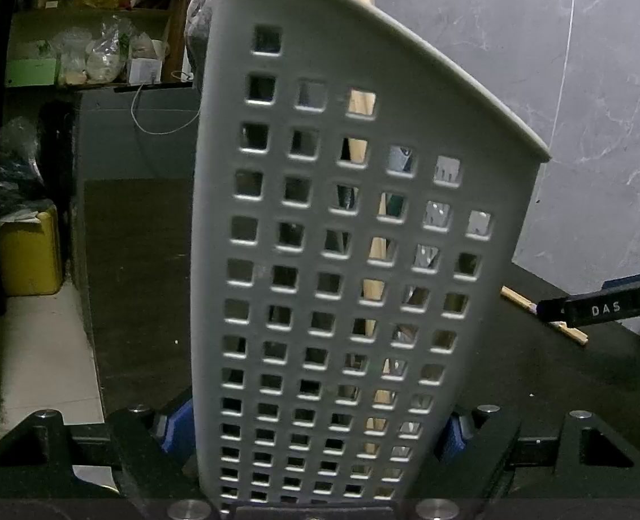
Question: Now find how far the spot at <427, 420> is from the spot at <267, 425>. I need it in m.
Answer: About 0.038 metres.

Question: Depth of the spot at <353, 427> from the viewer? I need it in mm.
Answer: It's about 97 millimetres away.

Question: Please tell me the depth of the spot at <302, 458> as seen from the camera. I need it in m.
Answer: 0.103 metres or so.

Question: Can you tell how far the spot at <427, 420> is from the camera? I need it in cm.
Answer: I'd say 9.5 centimetres.

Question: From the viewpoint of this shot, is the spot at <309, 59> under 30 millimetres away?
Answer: no

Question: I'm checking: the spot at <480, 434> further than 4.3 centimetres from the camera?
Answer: yes

